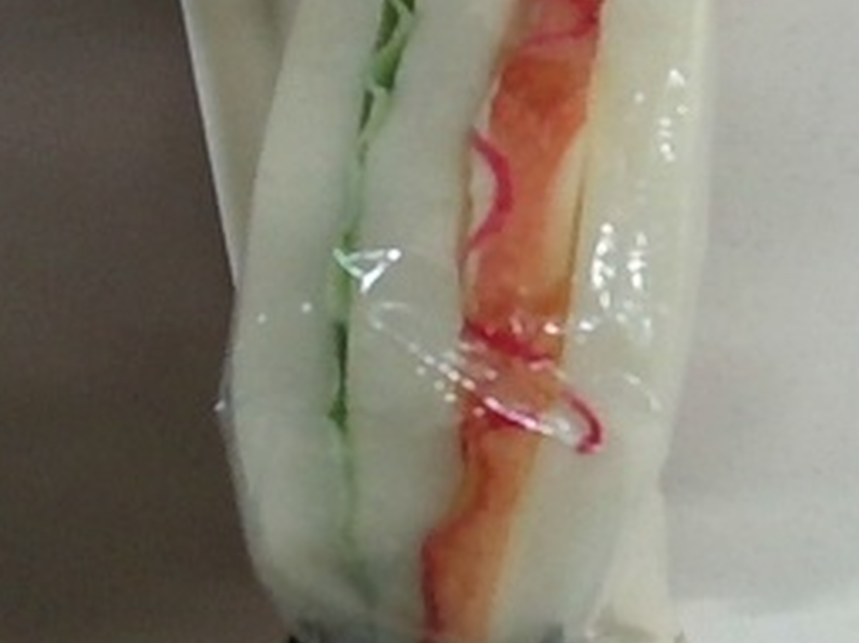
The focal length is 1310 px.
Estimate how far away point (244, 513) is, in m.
0.12
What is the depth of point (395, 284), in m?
0.13
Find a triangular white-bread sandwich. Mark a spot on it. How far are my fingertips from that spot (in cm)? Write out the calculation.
Where the fingertips would meet: pixel (508, 587), depth ≈ 16.3 cm
Triangular white-bread sandwich: pixel (480, 200), depth ≈ 13.4 cm
Ahead = object depth - fingertip depth = 13.4 - 16.3 = -2.9 cm
Right of the fingertips ≈ -0.1 cm
Down from the fingertips ≈ -4.9 cm
Total distance = sqrt(ahead^2 + right^2 + down^2) = sqrt((-2.9)^2 + (-0.1)^2 + (-4.9)^2) = 5.7 cm
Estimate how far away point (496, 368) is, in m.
0.13
